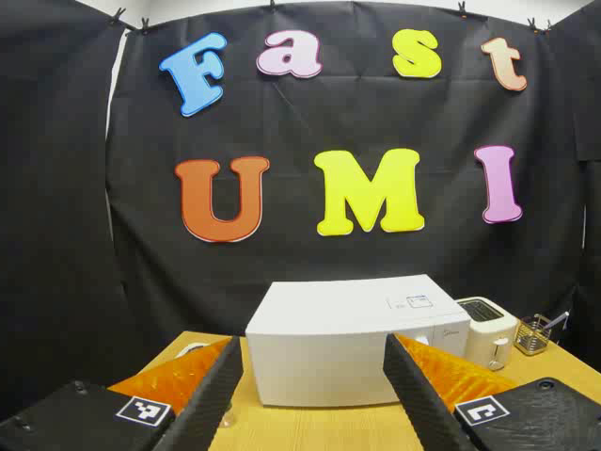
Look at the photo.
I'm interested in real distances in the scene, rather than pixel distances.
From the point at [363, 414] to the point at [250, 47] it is 121.5 centimetres.
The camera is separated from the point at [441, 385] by 9.3 centimetres.
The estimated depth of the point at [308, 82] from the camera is 86.6 centimetres.
